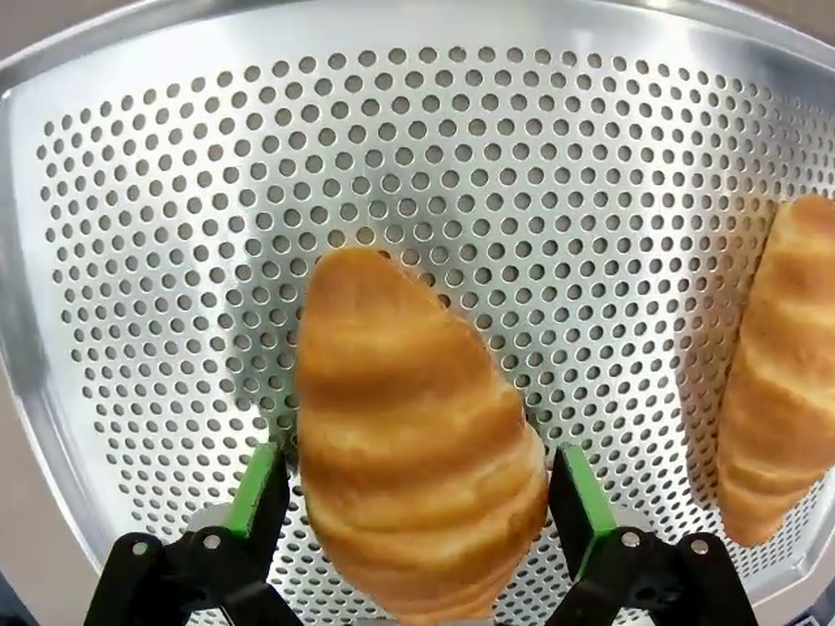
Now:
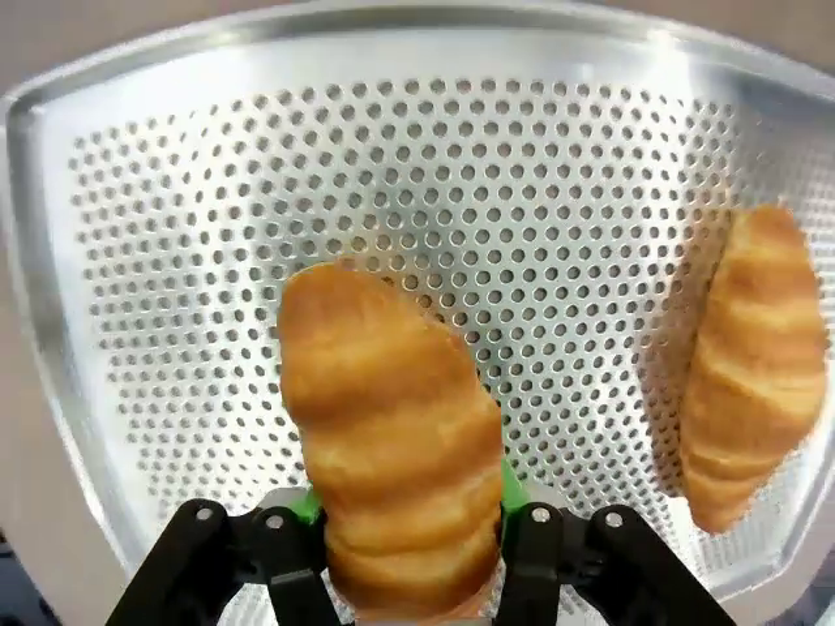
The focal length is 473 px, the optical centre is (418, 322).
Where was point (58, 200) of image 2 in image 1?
[24, 193]
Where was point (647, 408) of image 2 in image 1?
[685, 417]
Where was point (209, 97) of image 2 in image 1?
[194, 70]
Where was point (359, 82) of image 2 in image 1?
[366, 50]
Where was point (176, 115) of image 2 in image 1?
[157, 92]
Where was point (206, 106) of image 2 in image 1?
[191, 80]
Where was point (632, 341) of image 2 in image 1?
[669, 343]
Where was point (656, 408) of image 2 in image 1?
[695, 416]
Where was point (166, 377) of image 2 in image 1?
[146, 393]
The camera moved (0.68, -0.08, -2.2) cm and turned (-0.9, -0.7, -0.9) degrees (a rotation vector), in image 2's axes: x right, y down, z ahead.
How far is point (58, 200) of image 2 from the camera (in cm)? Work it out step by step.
Same point in image 1: (24, 193)
Lens distortion: too large to triangulate
Depth ≈ 13.6 cm
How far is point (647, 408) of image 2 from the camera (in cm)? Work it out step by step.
Same point in image 1: (685, 417)
Lens distortion: too large to triangulate
Depth ≈ 17.9 cm
